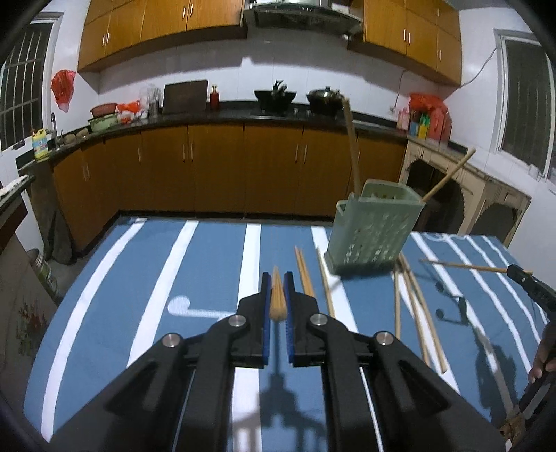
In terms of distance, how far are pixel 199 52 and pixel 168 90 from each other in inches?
18.01

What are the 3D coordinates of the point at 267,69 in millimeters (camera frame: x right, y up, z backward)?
(-91, 1368, -1487)

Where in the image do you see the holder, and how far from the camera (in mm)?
(371, 228), 291 mm

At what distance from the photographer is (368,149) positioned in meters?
1.356

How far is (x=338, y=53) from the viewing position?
1.397 meters

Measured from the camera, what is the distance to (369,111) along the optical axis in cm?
170.1

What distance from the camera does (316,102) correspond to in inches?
55.03

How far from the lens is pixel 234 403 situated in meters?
0.165

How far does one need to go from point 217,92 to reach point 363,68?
1.364 metres

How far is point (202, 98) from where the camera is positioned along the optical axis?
5.105ft

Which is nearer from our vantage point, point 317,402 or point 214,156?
point 317,402

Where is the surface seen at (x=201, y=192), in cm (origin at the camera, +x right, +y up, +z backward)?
(-56.5, 25.5, -150.6)

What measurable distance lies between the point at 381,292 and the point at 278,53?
1960 millimetres

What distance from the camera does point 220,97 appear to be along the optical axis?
1.601m

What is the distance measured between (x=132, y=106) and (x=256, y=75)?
1.226 metres

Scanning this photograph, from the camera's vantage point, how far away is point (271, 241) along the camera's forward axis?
405mm

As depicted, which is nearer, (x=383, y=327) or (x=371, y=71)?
(x=383, y=327)

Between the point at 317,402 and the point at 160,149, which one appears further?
the point at 160,149
